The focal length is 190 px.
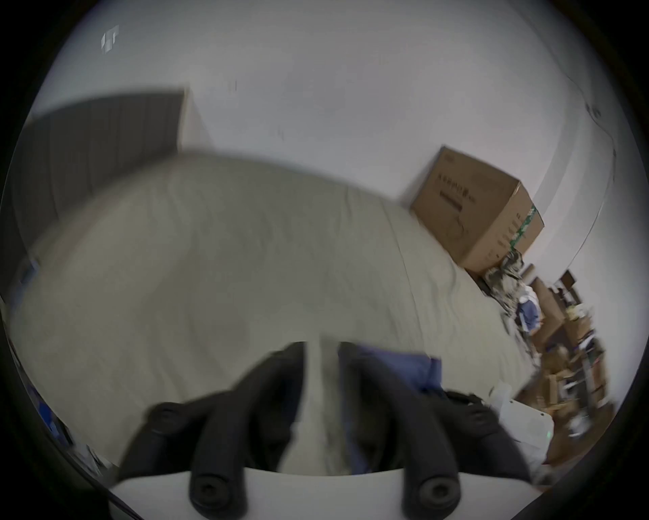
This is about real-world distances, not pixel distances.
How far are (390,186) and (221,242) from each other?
1.072 meters

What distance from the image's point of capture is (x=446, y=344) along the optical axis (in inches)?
14.01

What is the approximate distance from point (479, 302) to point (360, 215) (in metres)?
0.582

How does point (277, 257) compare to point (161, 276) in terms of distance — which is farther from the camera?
point (277, 257)

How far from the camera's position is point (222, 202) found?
452 millimetres

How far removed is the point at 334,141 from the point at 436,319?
963mm

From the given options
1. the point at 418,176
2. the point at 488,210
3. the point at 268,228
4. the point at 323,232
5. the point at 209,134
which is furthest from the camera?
the point at 418,176

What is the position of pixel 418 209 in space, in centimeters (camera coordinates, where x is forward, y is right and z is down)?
(110.9, 60.3, -32.8)

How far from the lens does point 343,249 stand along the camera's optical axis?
0.477m

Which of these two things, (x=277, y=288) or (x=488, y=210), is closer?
(x=277, y=288)

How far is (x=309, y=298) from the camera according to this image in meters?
0.327

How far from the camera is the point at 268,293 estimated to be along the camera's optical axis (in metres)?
0.302

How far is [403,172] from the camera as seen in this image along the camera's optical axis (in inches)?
41.01

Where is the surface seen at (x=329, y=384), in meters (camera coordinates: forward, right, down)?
(0.227, 0.006, 0.168)

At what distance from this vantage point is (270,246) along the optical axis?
39.1 cm

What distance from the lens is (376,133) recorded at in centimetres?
88.4

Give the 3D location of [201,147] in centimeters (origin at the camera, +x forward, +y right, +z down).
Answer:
(82.8, -71.0, -65.1)

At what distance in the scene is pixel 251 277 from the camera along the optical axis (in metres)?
0.314

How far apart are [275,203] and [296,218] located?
3.63 inches

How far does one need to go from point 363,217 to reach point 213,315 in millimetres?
594

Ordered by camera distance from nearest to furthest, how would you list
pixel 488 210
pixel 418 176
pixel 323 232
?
pixel 323 232 → pixel 488 210 → pixel 418 176

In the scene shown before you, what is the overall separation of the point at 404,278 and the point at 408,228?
423 mm

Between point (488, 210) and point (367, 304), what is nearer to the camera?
point (367, 304)
